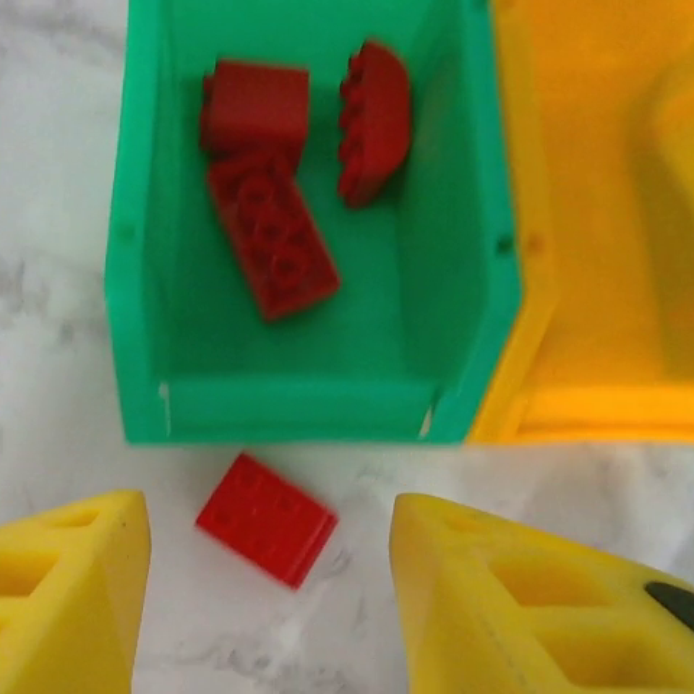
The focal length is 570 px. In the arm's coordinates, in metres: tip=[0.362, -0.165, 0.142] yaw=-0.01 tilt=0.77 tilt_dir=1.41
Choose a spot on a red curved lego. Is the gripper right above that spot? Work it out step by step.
Red curved lego: at (375, 122)
Spot straight below the gripper: (228, 501)
Error right in the picture ≈ 0.054 m
Error up in the picture ≈ 0.146 m
Picture right, in the arm's axes = (cos(yaw), sin(yaw)) = (cos(-0.01), sin(-0.01)) = (1.000, -0.010)
Picture up, in the arm's axes = (-sin(yaw), cos(yaw)) = (0.010, 1.000)
Move = error right × picture right + error up × picture up = 0.054 × (1.000, -0.010) + 0.146 × (0.010, 1.000) = (0.055, 0.145) m
Goal = tip + move = (0.362, -0.165) + (0.055, 0.145) = (0.417, -0.020) m
Distance to move = √(0.055² + 0.145²) = 0.155 m
Lined up (within 0.02 m)? 0.155 ≥ 0.02, so no
